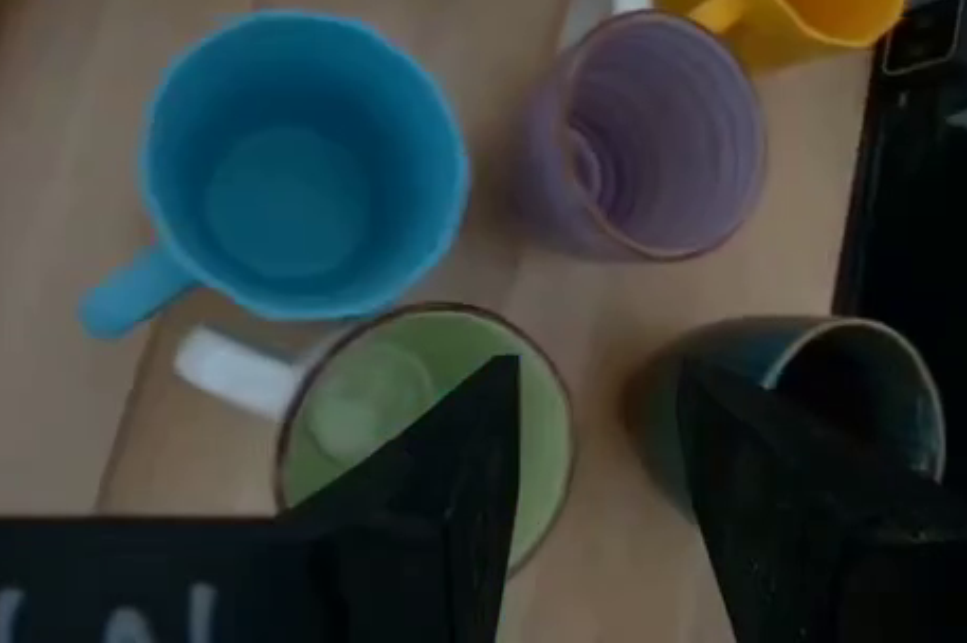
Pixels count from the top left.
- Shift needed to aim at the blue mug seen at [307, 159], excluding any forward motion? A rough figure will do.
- Relative to where the gripper currently aims, the blue mug seen at [307, 159] lies 0.11 m left and 0.00 m up.
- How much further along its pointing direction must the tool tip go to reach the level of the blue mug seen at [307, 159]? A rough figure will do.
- Only counting the approach direction, the blue mug seen at [307, 159] is forward of the fingertip plane by 0.18 m.
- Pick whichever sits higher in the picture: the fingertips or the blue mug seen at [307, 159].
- The blue mug seen at [307, 159] is higher in the picture.
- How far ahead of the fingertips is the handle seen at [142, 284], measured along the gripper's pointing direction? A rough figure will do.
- The forward distance from the fingertips along the approach axis to the handle seen at [142, 284] is 0.07 m.
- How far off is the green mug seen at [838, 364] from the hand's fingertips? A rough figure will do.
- The gap between the jaw tips and the green mug seen at [838, 364] is about 0.22 m.
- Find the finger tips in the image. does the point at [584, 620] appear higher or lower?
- In the image, the point at [584, 620] appears lower than the finger tips.
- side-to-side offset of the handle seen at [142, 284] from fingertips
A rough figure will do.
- The left/right displacement of the handle seen at [142, 284] relative to the tool tip is 0.12 m left.
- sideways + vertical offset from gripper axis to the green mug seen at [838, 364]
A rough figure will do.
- To line the gripper up with the green mug seen at [838, 364] in its own frame, it should move 0.12 m right and 0.09 m down.
